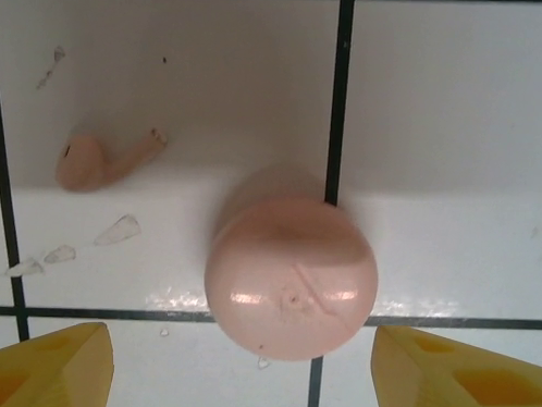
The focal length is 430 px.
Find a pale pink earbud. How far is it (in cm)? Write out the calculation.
Position in the image: (83, 169)
Edge pixels: (57, 165), (153, 157)
Size in the image = √((153 − 57)² + (165 − 157)²) = 96 px
True size ≈ 2.9 cm
Depth = focal length × true size ÷ size in the image = 430 × 2.9 ÷ 96 = 13.0 cm
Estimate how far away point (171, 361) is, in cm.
14.7
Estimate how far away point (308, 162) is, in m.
0.127
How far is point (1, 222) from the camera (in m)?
0.134
